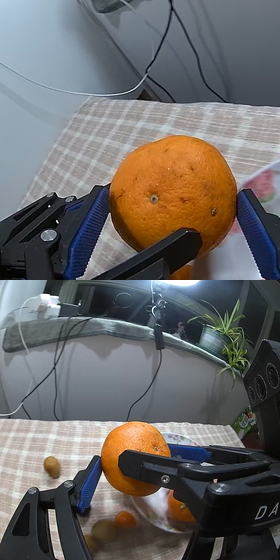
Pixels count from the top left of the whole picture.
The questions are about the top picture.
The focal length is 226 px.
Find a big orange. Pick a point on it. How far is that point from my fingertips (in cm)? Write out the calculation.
Where the fingertips would meet: at (171, 195), depth ~ 12.9 cm
Big orange: at (173, 193), depth ~ 10.0 cm
Forward = object depth - fingertip depth = 10.0 - 12.9 = -2.9 cm
Right of the fingertips ~ 0.0 cm
Down from the fingertips ~ -0.9 cm
Straight-line distance = sqrt(forward**2 + right**2 + down**2) = sqrt((-2.9)**2 + 0.0**2 + (-0.9)**2) = 3.0 cm
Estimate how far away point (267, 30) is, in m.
0.303
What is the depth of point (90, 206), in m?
0.093
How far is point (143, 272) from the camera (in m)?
0.075
